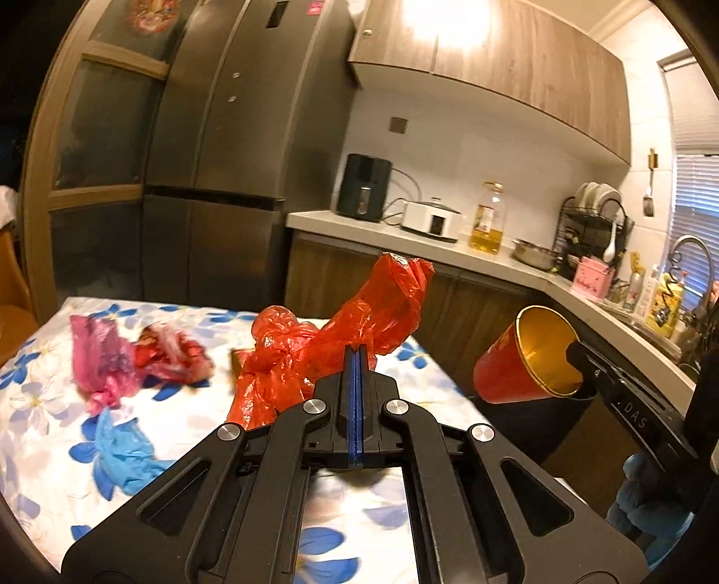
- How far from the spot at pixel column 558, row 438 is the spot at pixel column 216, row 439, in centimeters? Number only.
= 50.4
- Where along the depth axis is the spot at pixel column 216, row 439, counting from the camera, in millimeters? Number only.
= 61
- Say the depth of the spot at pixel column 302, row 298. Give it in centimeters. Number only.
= 103.2
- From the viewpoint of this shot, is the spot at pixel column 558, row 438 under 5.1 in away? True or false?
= False.
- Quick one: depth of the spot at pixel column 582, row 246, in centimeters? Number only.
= 105.3
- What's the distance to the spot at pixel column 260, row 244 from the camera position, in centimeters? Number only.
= 85.7
